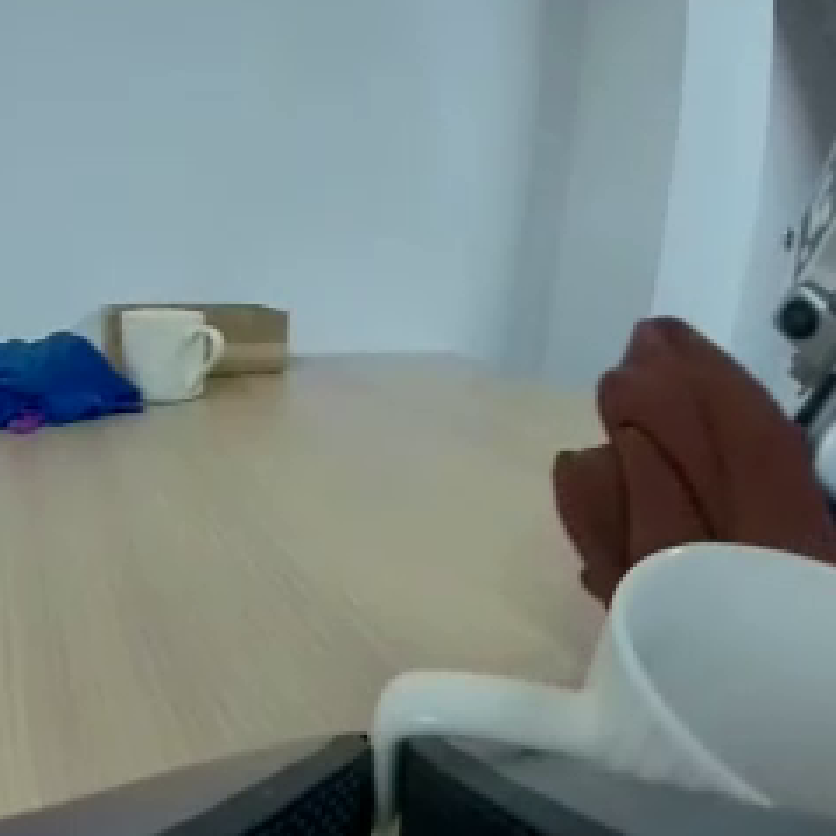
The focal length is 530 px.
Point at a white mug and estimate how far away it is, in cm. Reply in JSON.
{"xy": [169, 344], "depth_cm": 50.3}
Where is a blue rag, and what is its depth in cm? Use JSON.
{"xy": [61, 376], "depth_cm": 44.9}
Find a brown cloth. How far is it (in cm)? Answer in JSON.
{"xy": [697, 463], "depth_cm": 12.2}
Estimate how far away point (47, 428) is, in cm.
43.2
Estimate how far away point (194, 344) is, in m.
0.509
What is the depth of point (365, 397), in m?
0.601
